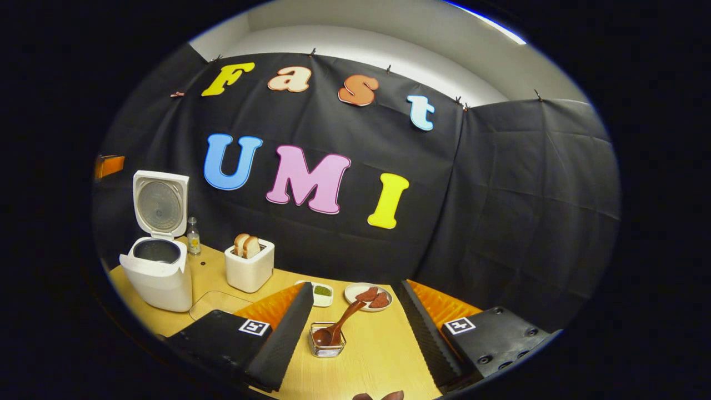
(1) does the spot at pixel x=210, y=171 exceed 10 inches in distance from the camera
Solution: Yes.
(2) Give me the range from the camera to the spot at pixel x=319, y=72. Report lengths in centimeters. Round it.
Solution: The camera is 74 centimeters from the spot at pixel x=319, y=72.
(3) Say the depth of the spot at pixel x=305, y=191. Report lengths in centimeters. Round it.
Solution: Roughly 80 centimeters from the viewpoint.
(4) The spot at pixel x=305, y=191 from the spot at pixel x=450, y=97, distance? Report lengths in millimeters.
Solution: Approximately 1308 millimeters.
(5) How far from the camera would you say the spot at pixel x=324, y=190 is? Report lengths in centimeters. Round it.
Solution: Depth: 82 centimeters.
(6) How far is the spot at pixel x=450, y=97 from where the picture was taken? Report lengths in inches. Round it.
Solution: The depth is 39 inches.
